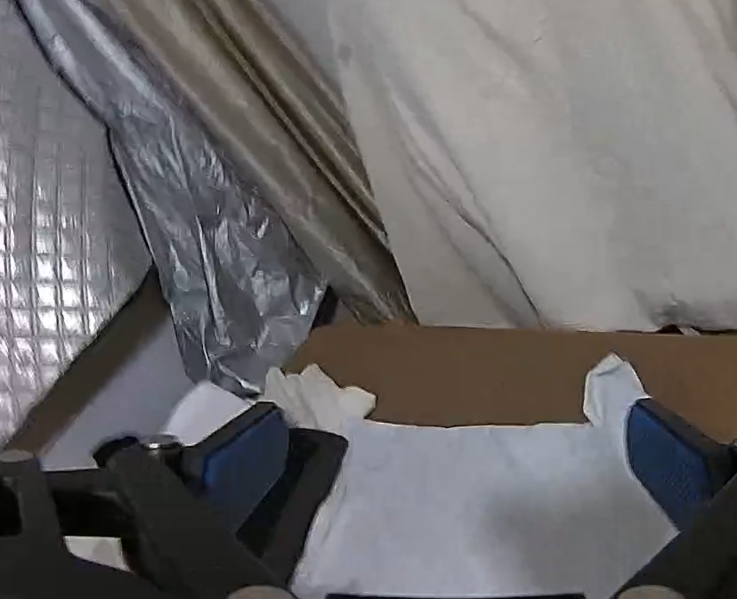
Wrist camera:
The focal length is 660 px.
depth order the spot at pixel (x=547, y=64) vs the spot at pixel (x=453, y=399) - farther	The spot at pixel (x=453, y=399).
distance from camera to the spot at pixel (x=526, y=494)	77.6 cm.
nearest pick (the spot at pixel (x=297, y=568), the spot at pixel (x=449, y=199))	The spot at pixel (x=297, y=568).
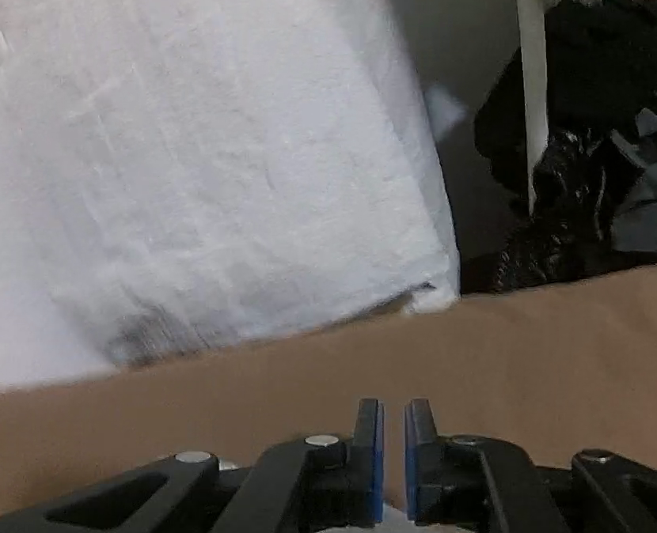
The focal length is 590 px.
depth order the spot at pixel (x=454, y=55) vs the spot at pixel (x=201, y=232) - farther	The spot at pixel (x=454, y=55).
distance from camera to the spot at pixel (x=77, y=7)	30.6 cm.
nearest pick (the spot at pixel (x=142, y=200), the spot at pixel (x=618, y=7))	The spot at pixel (x=142, y=200).
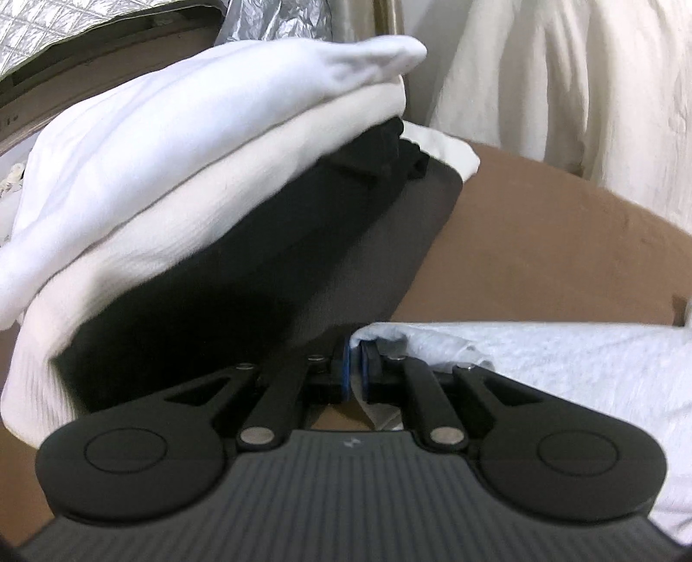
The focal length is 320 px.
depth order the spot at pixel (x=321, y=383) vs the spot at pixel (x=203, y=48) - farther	The spot at pixel (x=203, y=48).
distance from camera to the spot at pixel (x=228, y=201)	15.7 cm.
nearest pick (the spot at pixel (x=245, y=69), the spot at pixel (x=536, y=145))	The spot at pixel (x=245, y=69).
